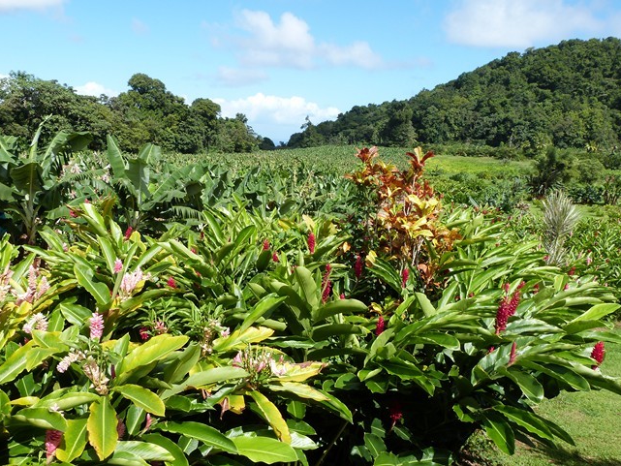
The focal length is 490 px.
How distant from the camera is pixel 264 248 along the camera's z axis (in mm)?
2820

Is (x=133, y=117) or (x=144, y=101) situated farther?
(x=144, y=101)

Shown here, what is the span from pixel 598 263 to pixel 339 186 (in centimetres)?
488

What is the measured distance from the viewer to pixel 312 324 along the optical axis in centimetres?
225

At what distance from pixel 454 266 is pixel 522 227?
29.5ft

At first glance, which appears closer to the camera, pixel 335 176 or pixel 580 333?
pixel 580 333

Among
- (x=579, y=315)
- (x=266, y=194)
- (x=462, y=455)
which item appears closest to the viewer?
(x=579, y=315)

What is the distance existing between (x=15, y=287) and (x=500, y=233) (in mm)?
3703

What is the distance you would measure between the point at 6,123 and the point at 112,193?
41.7 meters

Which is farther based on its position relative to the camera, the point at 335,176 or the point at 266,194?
the point at 335,176

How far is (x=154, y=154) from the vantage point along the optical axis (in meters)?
5.57

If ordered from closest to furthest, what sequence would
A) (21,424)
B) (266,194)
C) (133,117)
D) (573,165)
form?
(21,424)
(266,194)
(573,165)
(133,117)

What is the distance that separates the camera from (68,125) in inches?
1519

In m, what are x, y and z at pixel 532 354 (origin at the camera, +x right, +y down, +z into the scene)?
(0.92, 0.50, 2.05)

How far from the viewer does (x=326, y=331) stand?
2141 mm

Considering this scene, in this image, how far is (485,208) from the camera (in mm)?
7664

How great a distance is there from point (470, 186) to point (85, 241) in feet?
88.3

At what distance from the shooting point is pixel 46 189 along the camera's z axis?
4.31 meters

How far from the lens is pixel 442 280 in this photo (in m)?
3.03

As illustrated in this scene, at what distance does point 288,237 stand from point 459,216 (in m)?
1.65

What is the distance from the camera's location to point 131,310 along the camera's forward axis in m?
2.08

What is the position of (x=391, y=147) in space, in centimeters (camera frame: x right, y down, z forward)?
(1313, -1378, 7929)

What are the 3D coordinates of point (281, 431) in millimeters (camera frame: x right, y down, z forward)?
(-99, 675, 1657)
